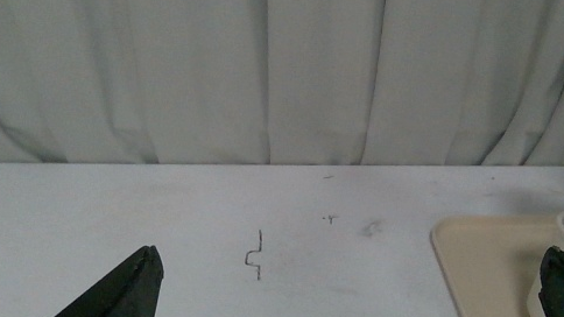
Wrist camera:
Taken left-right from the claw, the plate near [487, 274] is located 0.172 m right.
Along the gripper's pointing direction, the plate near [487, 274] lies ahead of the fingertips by 0.247 m.
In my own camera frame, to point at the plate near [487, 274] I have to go down.
